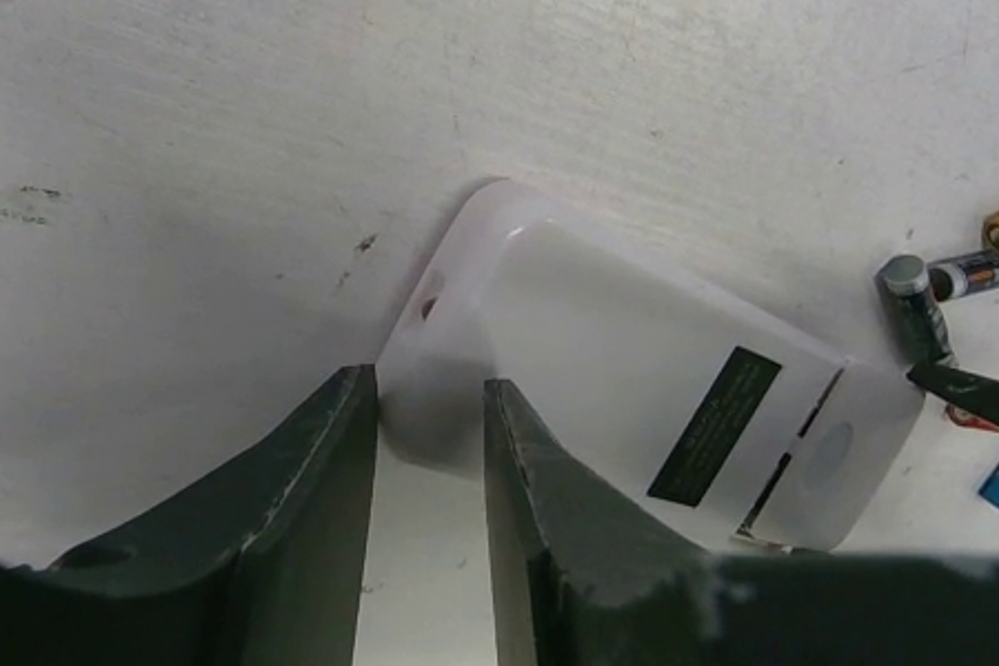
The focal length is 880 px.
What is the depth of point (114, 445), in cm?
14.6
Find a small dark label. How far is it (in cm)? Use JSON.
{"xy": [731, 405], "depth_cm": 18.3}
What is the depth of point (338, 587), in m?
0.104
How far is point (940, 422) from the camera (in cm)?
25.8
